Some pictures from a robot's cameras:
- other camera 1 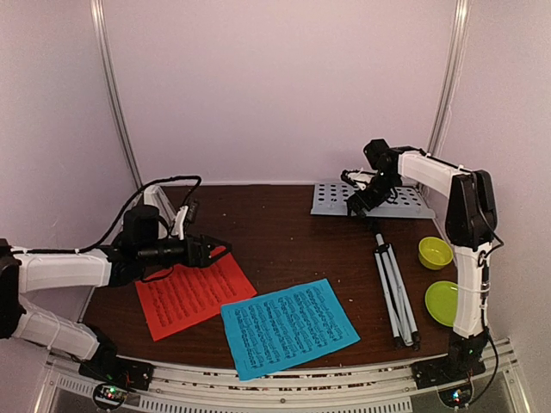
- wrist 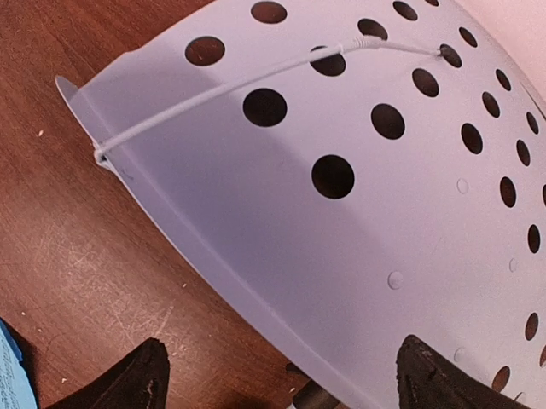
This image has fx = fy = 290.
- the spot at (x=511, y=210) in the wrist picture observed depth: 0.141 m
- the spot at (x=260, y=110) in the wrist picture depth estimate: 0.123 m
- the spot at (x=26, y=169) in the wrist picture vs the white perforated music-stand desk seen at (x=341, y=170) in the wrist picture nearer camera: the white perforated music-stand desk seen at (x=341, y=170) in the wrist picture
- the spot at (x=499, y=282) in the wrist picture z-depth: 0.130 m
